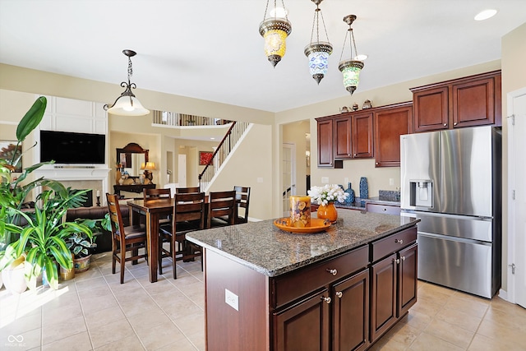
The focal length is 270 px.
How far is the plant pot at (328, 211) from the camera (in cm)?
219.9
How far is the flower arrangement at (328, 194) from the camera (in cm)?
218.2
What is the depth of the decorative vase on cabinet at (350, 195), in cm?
471.9
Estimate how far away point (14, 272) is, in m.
2.932
